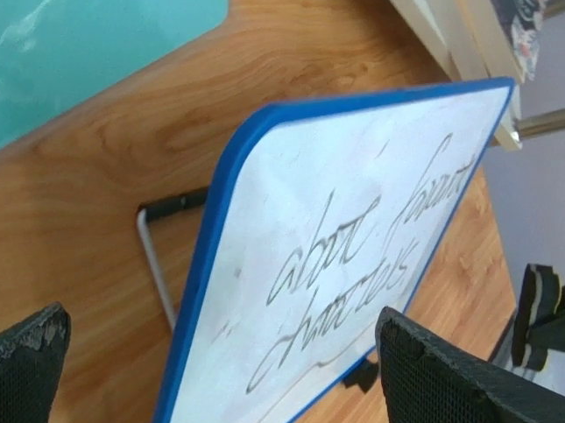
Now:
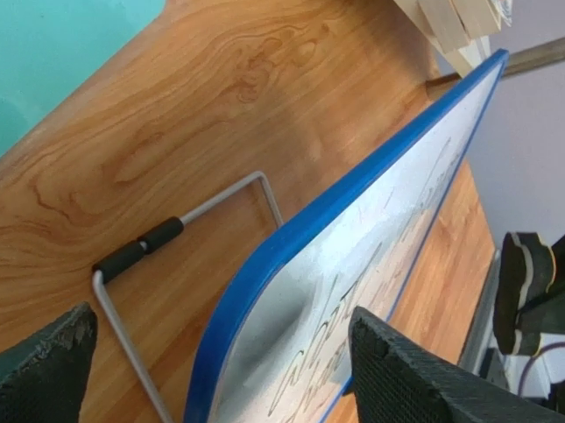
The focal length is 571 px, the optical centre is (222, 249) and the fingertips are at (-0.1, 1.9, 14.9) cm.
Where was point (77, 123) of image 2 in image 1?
[141, 93]
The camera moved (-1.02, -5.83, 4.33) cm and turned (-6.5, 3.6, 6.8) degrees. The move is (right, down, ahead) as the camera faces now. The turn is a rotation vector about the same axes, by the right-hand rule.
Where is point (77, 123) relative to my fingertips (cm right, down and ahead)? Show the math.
Same point in image 1: (141, 93)
Lens distortion: small
Corrected for the turn = (141, 93) rotated by (6.5, -3.6, -6.8) degrees = (77, 32)
Shift in y = 32 − 123 = -91 px
Pixels from centre = 32 − 249 = -217 px
Depth = (focal length × move down − pixels from centre × move ahead) ÷ shift = (571 × (-5.83) − (-217) × 4.33) ÷ (-91) = (-3328.93 − (-939.61)) ÷ (-91) = -2389.32 ÷ (-91) = 26.3 cm
Right of the camera = (x − centre x) × depth ÷ focal length = (77 − 222) × 26.3 ÷ 571 = -6.7 cm
Down from the camera = (y − centre y) × depth ÷ focal length = (123 − 249) × 26.3 ÷ 571 = -5.8 cm
Offset = (right, down, depth) − fingertips = (-6.7, -5.8, 26.3) − (-0.1, 1.9, 14.9) = (-6.6, -7.7, 11.4) cm
Between the fingers? no
